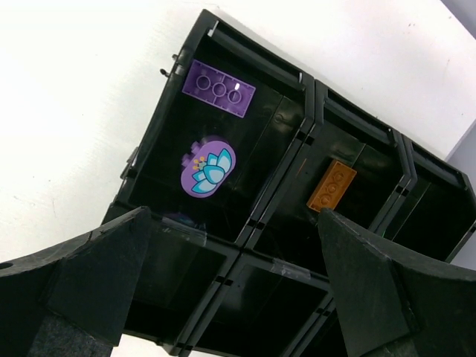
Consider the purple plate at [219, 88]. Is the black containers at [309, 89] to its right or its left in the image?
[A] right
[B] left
[A] right
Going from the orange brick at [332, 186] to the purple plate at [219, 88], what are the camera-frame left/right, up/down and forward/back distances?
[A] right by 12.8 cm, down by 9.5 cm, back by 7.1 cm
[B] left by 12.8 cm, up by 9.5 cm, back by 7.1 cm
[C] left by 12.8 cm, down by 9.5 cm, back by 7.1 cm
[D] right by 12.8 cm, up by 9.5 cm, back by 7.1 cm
[B] left by 12.8 cm, up by 9.5 cm, back by 7.1 cm
